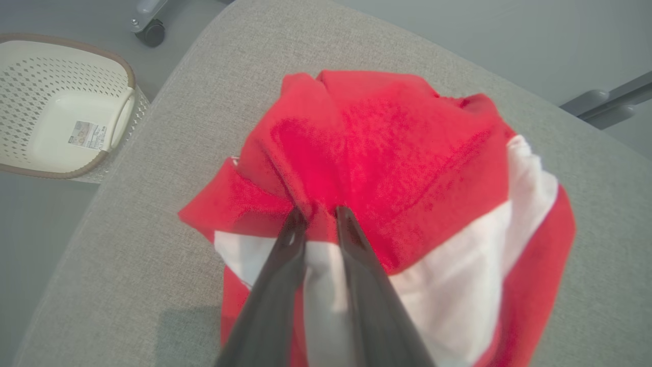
The distance from the cream perforated basket at pixel x=61, y=106 to the caster wheel at pixel x=153, y=32 is 24.7 centimeters.
The z-distance from the camera to the spot at pixel x=178, y=182 is 17.8 centimeters.
Seen from the camera, the spot at pixel x=210, y=327 lies at a depth of 16.2 centimeters.
The direct distance between the spot at pixel x=306, y=20 and the spot at pixel x=124, y=84 works out to 44.7 centimeters.
